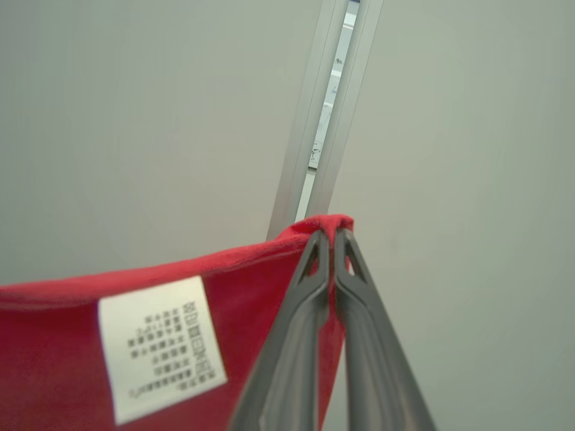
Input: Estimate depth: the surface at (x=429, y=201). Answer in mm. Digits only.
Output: 442
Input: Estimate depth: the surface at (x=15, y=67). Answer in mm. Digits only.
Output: 510
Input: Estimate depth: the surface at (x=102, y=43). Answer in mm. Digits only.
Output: 491
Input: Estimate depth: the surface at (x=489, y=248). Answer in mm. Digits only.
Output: 432
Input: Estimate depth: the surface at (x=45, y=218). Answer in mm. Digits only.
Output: 525
